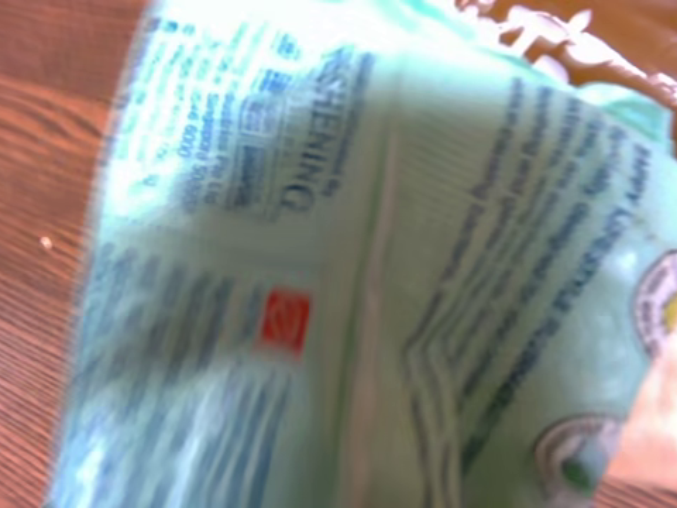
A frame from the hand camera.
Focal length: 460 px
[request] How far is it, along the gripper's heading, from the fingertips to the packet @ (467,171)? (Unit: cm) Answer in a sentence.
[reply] Counting only the direction the gripper points, the packet @ (467,171) is ahead of the jaw tips by 7 centimetres.
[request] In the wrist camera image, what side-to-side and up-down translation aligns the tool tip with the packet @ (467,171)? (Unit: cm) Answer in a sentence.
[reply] For a straight-on approach to the packet @ (467,171), shift the end effector 5 centimetres to the right and 3 centimetres up.
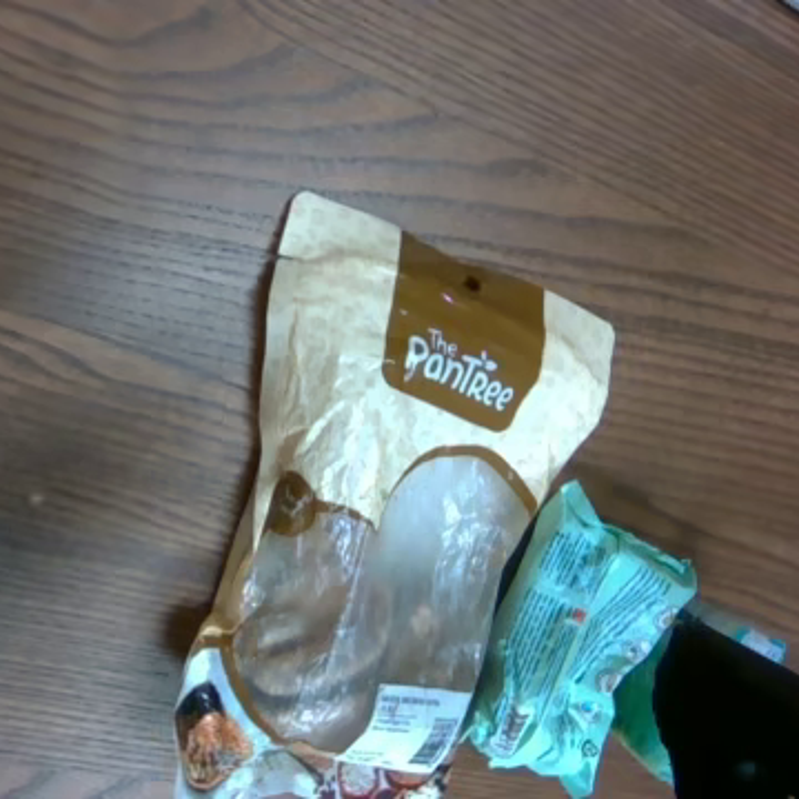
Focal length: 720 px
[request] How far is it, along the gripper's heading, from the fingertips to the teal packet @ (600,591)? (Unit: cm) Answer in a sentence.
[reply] Counting only the direction the gripper points, the teal packet @ (600,591) is ahead of the jaw tips by 16 centimetres.
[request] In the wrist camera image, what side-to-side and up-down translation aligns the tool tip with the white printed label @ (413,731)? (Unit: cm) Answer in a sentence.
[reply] For a straight-on approach to the white printed label @ (413,731), shift the end effector 5 centimetres to the right and 16 centimetres down.
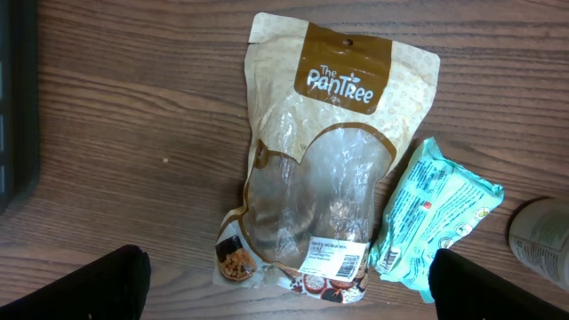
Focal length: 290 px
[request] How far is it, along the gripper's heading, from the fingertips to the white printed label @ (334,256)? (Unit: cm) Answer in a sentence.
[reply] Counting only the direction the gripper points, the white printed label @ (334,256) is ahead of the jaw tips by 10 centimetres.
